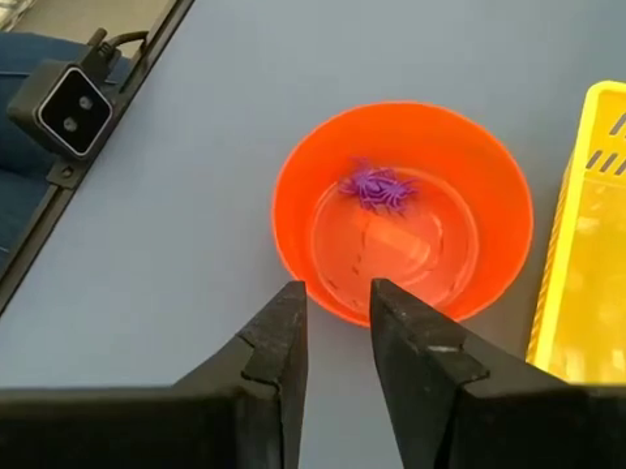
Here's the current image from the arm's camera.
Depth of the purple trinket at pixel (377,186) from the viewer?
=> 0.243 m
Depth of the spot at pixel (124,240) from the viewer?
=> 0.256 m
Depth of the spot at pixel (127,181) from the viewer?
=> 0.274 m
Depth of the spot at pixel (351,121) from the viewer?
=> 0.226 m
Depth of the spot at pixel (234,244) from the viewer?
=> 0.247 m
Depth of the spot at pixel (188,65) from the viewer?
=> 0.311 m
